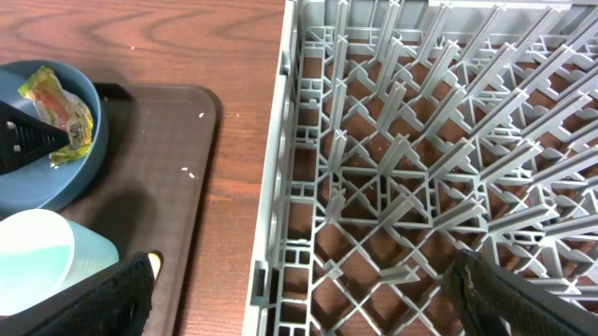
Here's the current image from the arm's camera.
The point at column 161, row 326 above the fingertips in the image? No.
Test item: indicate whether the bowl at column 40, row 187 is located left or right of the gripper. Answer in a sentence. Measured against the claw, the bowl at column 40, row 187 lies left.
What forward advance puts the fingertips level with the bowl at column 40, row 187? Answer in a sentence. For the fingertips to be even with the bowl at column 40, row 187, the arm must advance 222 millimetres.
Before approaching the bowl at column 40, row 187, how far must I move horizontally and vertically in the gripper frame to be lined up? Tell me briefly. Shift 287 millimetres to the left and 89 millimetres down.
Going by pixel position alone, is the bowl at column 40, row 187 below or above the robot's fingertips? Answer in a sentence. In the image, the bowl at column 40, row 187 is above the robot's fingertips.
